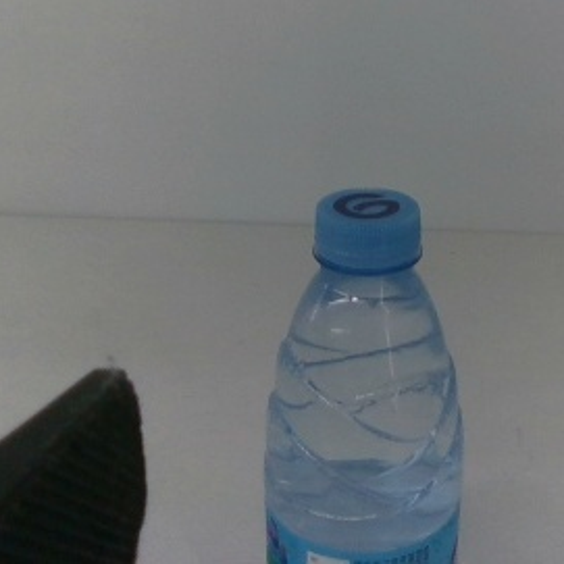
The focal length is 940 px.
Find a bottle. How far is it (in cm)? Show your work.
Location: (365, 429)
Edge pixels: (277, 376), (454, 376)
Apparent size = 454 - 277 = 177 px
Actual size: about 5.3 cm
Distance = focal length * actual size / apparent size = 940 * 5.3 / 177 = 28.1 cm
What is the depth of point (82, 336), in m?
0.50
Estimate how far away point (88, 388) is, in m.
0.11
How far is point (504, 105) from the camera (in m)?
0.63
